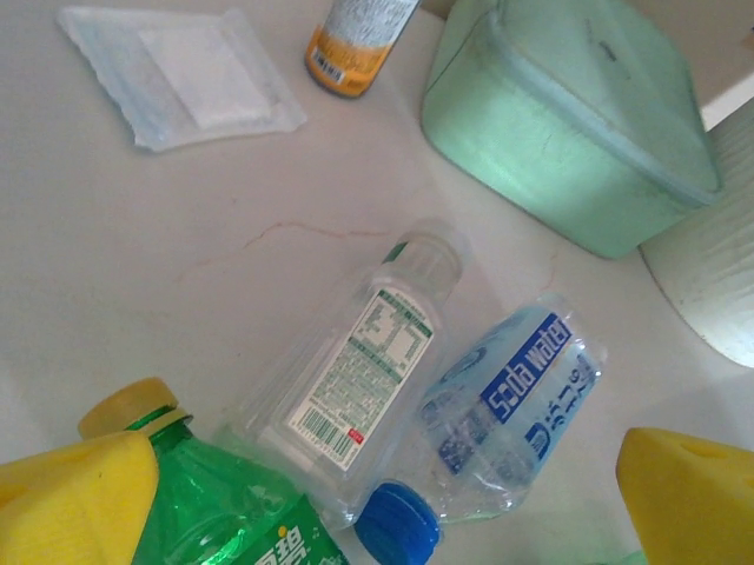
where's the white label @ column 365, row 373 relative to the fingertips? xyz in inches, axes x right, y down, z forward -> (-0.2, 0.0, 3.1)
